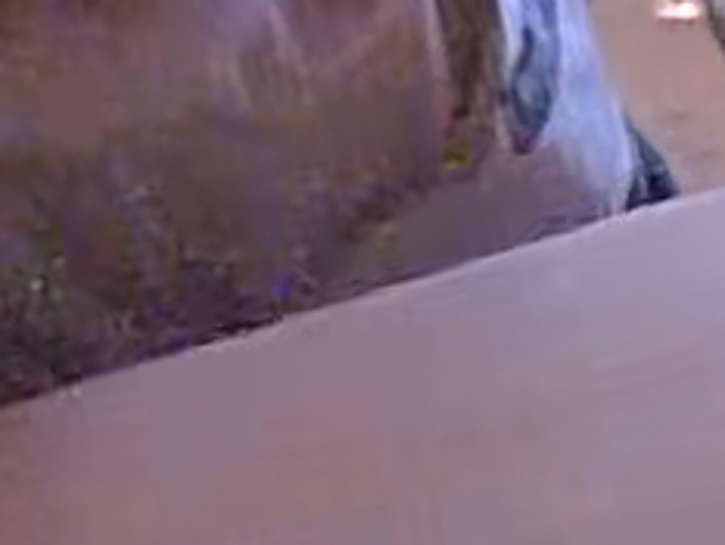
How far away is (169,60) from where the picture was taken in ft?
1.719

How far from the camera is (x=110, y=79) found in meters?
0.525

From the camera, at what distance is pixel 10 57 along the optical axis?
0.524m

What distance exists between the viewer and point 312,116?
0.528 metres

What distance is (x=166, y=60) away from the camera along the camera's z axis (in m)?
0.524

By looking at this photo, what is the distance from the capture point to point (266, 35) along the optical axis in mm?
523

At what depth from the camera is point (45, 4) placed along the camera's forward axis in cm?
52.3

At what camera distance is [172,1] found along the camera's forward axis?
0.522 metres
